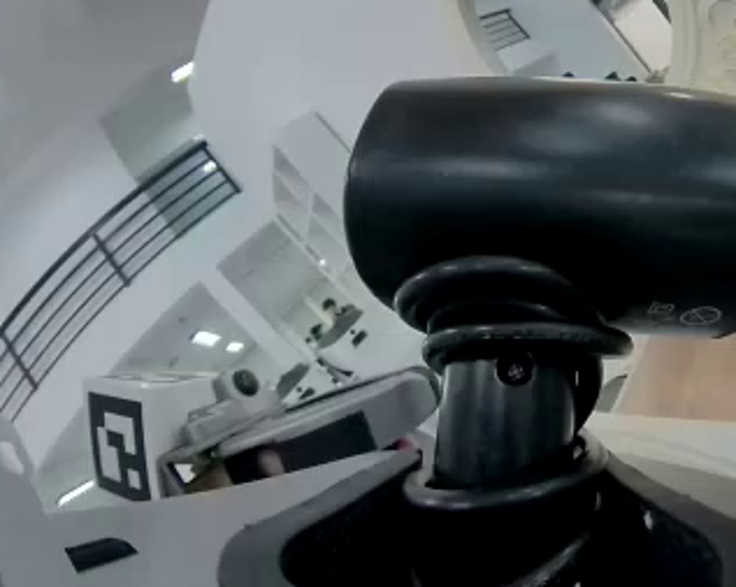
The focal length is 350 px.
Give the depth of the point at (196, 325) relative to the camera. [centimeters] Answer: 398 cm.
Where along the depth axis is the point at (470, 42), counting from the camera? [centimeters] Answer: 75 cm.
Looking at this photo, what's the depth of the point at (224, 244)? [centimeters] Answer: 365 cm.
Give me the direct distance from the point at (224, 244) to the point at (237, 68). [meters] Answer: 1.88 m.
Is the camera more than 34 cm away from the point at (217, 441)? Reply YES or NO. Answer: NO.
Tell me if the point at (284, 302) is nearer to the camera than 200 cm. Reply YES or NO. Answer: NO.
